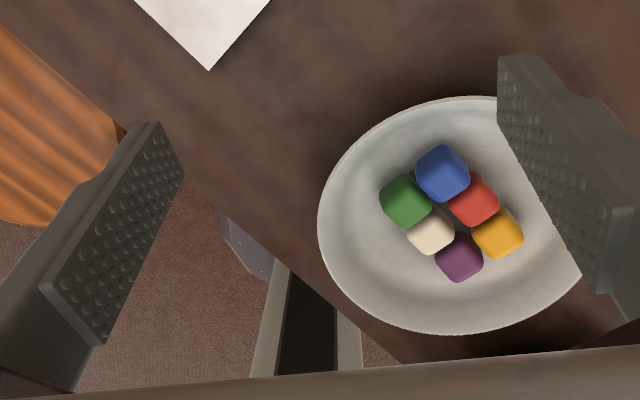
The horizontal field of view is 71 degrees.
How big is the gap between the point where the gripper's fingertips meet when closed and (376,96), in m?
0.164

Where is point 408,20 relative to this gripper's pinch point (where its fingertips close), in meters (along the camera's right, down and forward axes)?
(0.052, -0.084, 0.130)

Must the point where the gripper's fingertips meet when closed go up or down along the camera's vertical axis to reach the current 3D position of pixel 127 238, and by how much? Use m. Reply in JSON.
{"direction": "down", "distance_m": 0.035}

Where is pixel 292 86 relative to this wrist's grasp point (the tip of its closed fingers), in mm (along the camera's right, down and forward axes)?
(-20, -51, 157)

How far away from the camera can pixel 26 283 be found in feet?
0.301

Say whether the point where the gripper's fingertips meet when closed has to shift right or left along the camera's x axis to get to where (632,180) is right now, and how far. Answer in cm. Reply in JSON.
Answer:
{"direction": "right", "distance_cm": 5.2}

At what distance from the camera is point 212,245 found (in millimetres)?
1536

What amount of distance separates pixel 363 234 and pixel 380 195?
0.132 ft

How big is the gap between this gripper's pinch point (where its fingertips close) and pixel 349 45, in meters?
0.159

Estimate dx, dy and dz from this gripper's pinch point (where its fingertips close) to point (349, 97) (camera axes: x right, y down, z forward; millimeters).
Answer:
(18, -43, 157)

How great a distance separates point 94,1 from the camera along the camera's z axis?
0.287 meters

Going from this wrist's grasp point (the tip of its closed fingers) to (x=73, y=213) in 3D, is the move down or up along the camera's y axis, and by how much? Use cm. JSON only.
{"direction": "down", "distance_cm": 2.8}

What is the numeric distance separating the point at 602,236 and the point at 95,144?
782 millimetres

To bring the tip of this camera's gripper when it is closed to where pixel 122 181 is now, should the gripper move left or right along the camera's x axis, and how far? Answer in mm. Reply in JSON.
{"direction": "left", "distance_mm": 55}

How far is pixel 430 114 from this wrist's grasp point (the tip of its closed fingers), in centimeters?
15.4

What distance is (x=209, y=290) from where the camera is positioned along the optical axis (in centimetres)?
163.6

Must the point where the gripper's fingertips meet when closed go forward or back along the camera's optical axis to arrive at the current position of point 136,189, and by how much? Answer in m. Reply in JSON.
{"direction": "back", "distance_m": 0.018}

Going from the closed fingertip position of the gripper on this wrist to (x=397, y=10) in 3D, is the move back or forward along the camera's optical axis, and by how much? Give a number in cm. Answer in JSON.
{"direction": "forward", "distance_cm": 12.8}

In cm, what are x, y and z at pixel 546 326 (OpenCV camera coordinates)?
(19.0, 10.6, 37.8)

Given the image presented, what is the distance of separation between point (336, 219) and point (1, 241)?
1.752 meters
